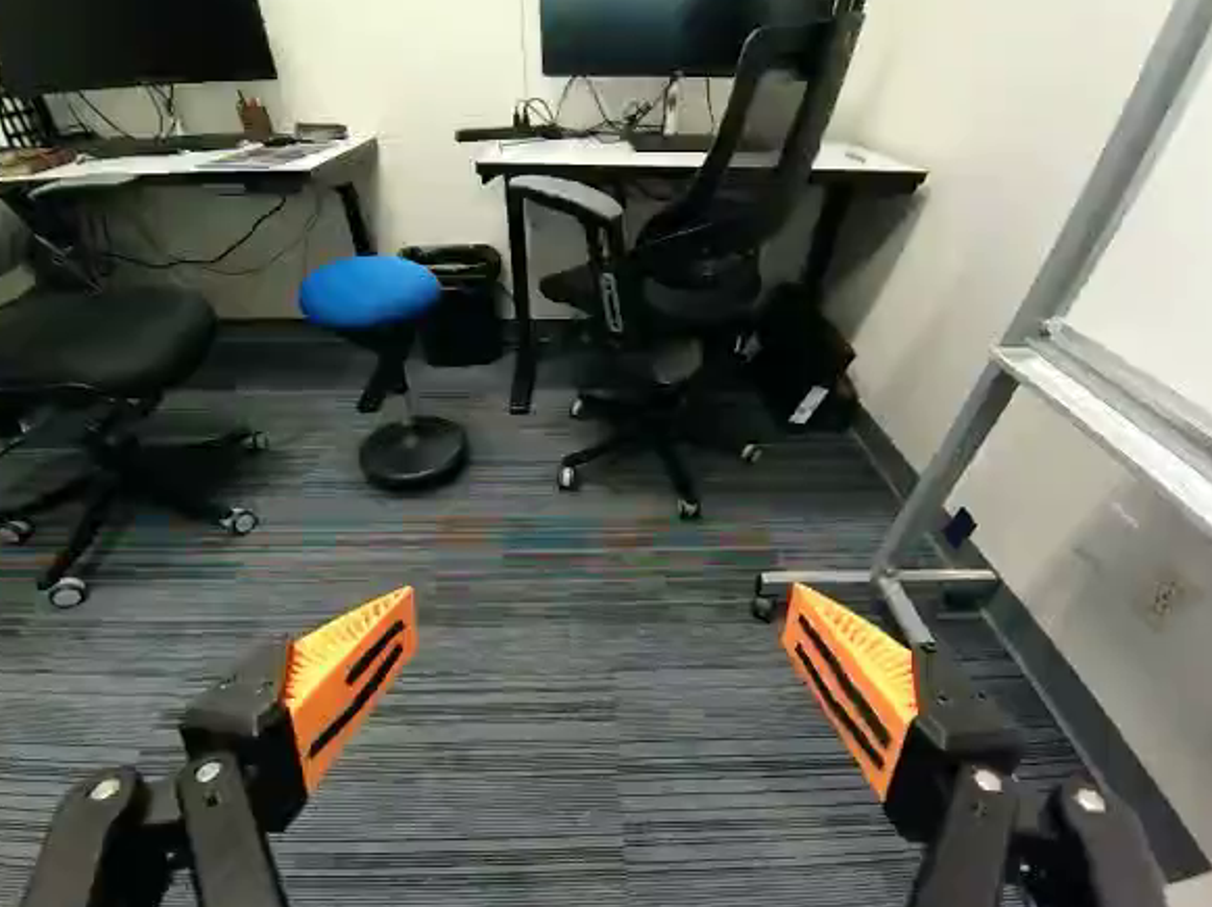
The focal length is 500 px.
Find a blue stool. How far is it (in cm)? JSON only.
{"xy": [372, 299], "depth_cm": 108.9}
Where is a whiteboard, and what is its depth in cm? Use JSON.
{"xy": [1142, 324], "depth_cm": 58.4}
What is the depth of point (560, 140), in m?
1.562
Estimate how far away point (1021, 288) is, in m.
1.086
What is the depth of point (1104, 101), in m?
0.884
